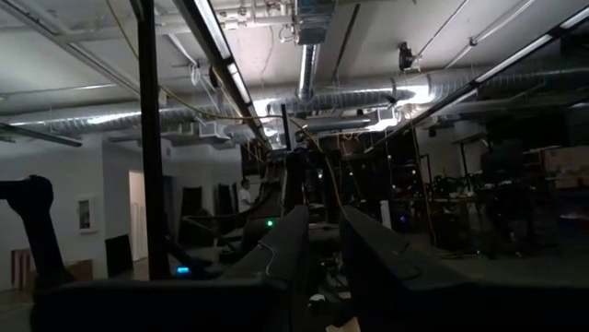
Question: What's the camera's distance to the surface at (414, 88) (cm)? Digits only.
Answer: 429.6

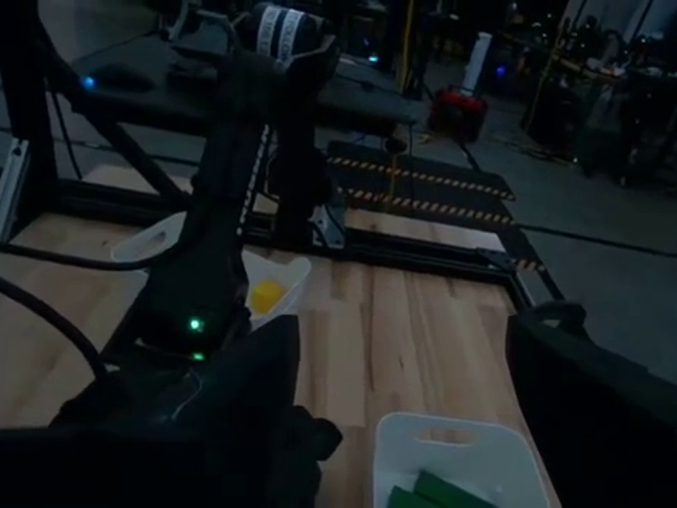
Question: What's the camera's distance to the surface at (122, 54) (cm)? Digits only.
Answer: 111.7

